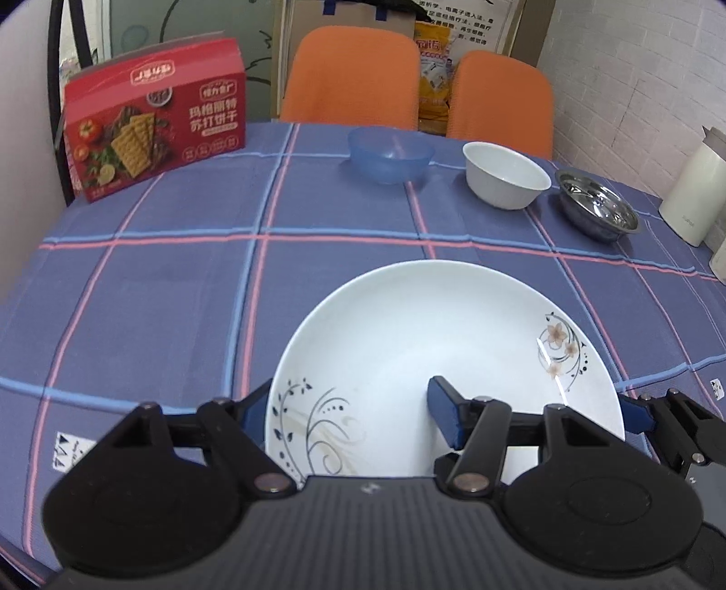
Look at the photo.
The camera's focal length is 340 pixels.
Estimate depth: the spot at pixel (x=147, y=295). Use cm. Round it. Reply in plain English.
From the lens, the spot at pixel (x=147, y=295) is about 22 cm away.
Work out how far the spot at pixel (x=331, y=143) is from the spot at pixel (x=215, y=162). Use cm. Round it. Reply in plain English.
Straight-line distance, the spot at pixel (x=331, y=143) to the spot at pixel (x=215, y=162): 16 cm.
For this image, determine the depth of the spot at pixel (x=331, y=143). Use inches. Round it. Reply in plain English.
In camera coordinates, the spot at pixel (x=331, y=143) has a depth of 17 in.
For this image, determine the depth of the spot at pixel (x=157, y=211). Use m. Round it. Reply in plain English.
The spot at pixel (x=157, y=211) sits 0.29 m from the camera.
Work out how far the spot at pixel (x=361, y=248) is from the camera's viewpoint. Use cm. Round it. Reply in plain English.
The spot at pixel (x=361, y=248) lies at roughly 29 cm from the camera.
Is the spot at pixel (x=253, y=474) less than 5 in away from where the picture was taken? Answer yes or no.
yes
